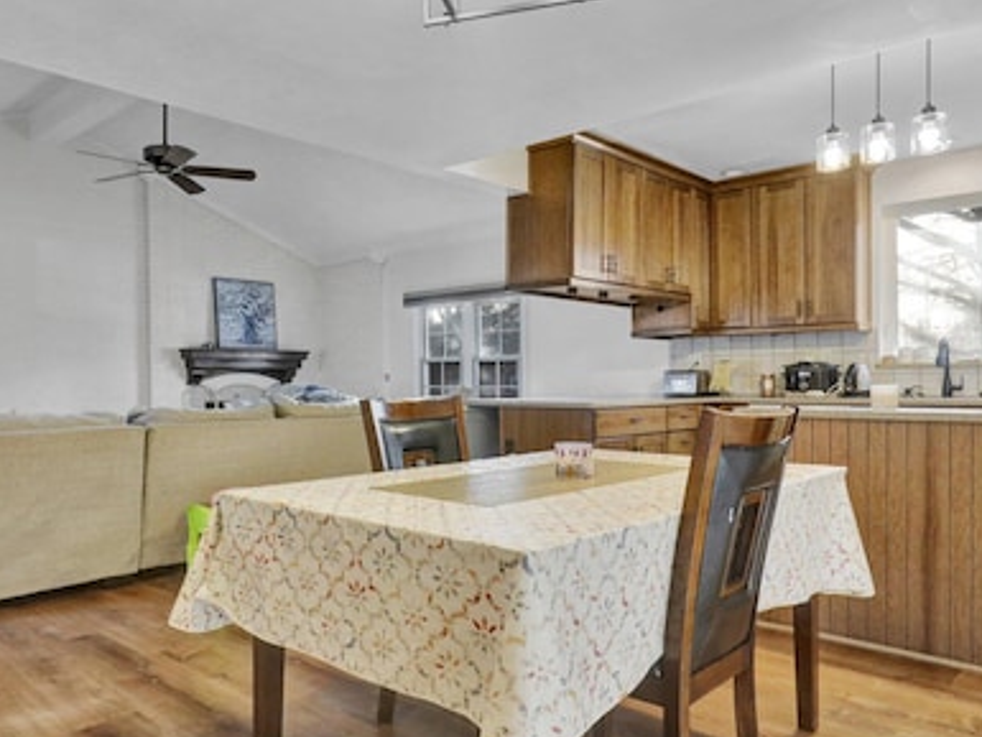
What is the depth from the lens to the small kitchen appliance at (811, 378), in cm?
519.5
